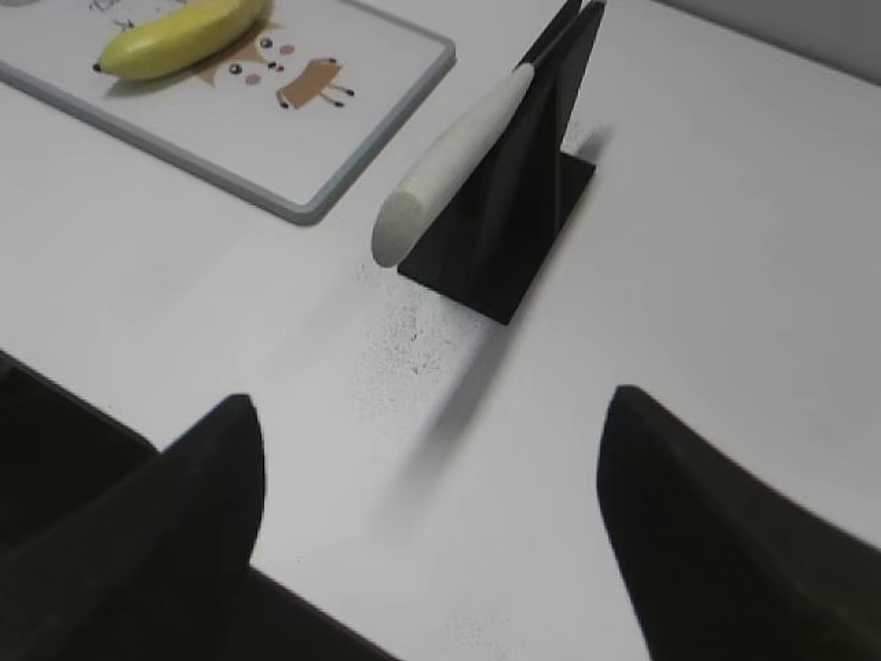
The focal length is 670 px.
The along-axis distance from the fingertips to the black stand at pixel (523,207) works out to 12.6 in.
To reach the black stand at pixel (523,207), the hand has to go right.
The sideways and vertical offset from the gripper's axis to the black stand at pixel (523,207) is 2.4 in to the right and 1.9 in down.
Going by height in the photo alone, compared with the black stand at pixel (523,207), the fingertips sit lower.
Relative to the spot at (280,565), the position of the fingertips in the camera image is higher.
